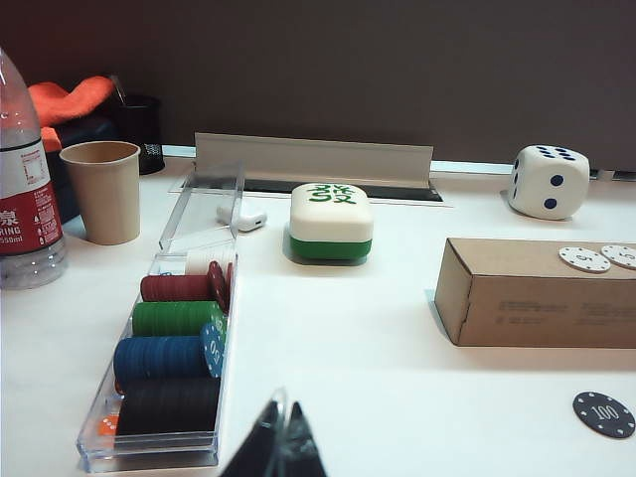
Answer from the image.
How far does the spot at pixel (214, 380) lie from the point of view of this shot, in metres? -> 0.270 m
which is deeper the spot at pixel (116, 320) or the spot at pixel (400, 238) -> the spot at pixel (400, 238)
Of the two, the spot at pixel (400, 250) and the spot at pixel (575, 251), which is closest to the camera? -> the spot at pixel (575, 251)
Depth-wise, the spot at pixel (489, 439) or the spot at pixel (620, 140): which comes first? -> the spot at pixel (489, 439)
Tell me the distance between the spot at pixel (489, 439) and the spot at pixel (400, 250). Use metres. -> 0.248 m
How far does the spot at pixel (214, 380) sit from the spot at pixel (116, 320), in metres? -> 0.148 m
